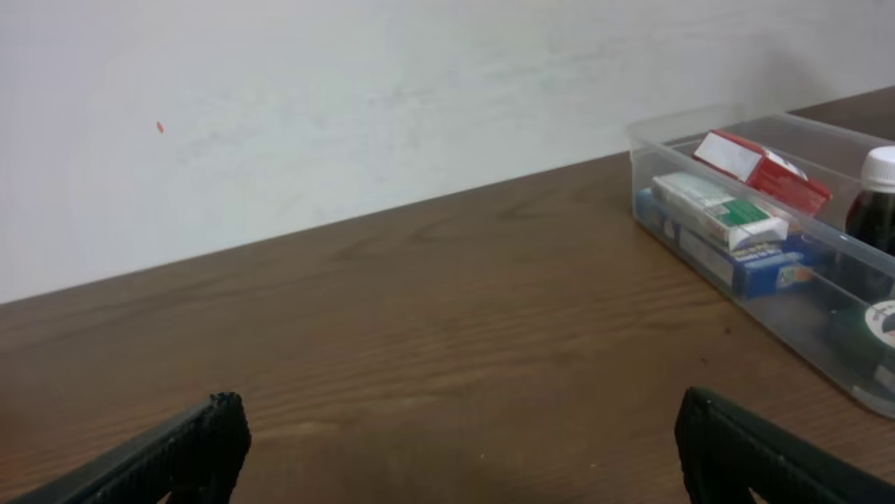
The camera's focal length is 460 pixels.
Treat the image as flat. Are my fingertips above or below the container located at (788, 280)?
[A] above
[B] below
B

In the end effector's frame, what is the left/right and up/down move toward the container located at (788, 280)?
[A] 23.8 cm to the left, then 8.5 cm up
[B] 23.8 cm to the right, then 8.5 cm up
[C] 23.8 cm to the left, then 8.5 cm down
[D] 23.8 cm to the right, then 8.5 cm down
D

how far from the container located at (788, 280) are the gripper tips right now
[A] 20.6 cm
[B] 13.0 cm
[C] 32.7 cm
C

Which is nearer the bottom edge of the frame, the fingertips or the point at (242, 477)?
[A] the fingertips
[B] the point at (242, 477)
B

